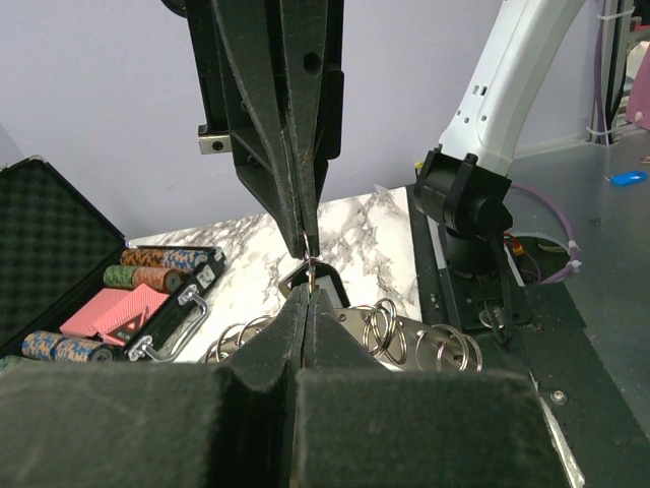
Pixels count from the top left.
Prompt: Please report the distance between the lens and the spot at pixel column 428, row 107.
Response: 671 millimetres

Prompt: Depth reading at the spot at pixel column 42, row 392?
Response: 32 millimetres

Prompt: Say the depth of the spot at pixel column 108, row 70.
Response: 676 millimetres

Prompt: Is the spot at pixel column 490, row 132 less than 180 millimetres from the camera?
Response: nope

